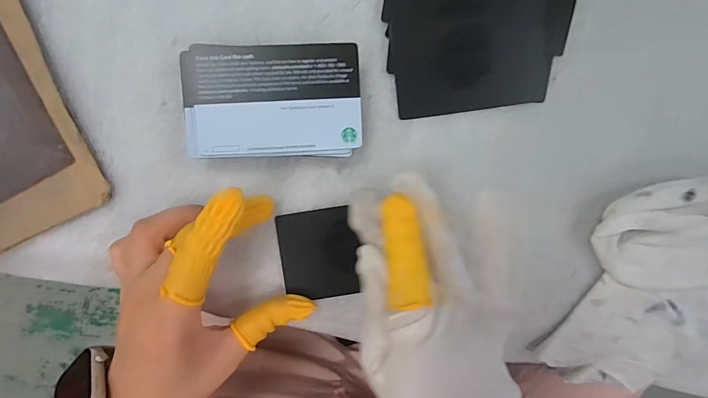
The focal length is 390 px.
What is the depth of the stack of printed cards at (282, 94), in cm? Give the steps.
Endpoints: (182, 100), (361, 99)
True span: about 9.7 cm
Span in the image = sqrt((361 - 182)^2 + (100 - 99)^2) = 179 px
Distance = focal length * true span / span in the image = 390 * 9.7 / 179 = 21.1 cm
